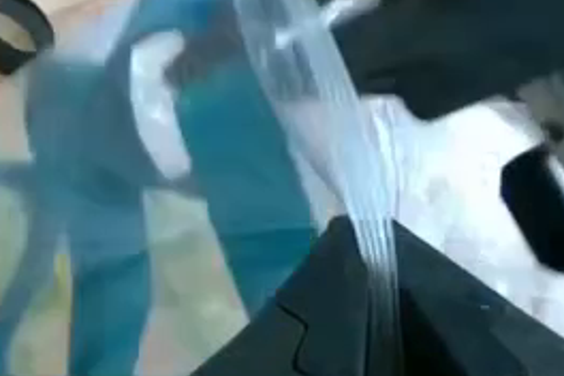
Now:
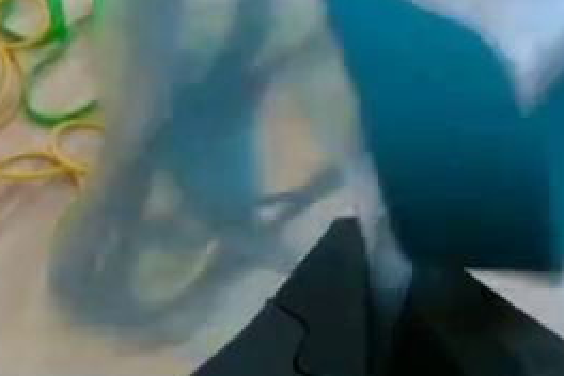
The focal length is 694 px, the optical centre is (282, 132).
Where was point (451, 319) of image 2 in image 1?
on the gripper
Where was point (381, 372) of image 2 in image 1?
on the gripper
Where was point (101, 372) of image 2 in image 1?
out of view
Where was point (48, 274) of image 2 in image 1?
out of view
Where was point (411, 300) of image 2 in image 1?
on the gripper
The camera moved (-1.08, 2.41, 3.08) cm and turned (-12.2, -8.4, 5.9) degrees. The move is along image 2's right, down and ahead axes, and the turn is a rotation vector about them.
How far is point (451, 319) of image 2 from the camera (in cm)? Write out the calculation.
Same point in image 1: it moves with the camera, so can't triangulate
Depth by eye: about 7.0 cm
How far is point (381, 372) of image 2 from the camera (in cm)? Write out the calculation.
Same point in image 1: it moves with the camera, so can't triangulate
Depth by eye: about 8.7 cm
